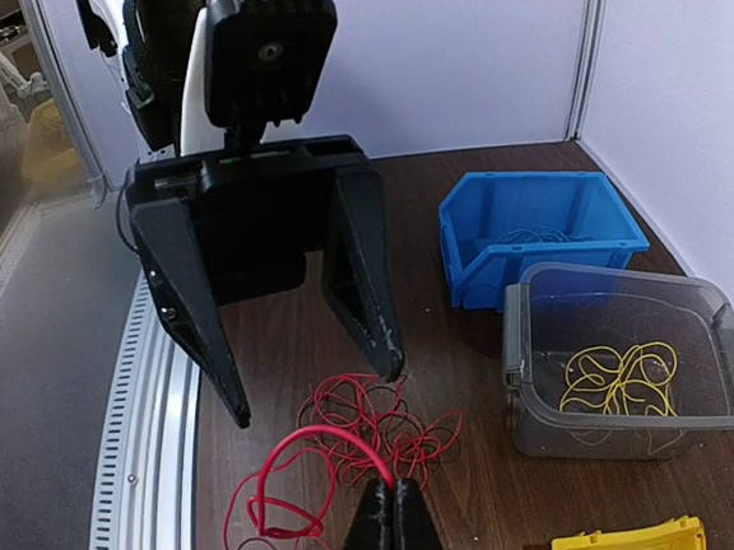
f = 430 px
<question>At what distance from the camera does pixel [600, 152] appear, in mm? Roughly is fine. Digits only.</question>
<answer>775</answer>
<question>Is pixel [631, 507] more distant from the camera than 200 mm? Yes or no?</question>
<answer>yes</answer>
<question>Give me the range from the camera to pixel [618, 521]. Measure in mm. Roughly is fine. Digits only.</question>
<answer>331</answer>
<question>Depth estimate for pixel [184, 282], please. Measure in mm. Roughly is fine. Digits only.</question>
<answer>130</answer>
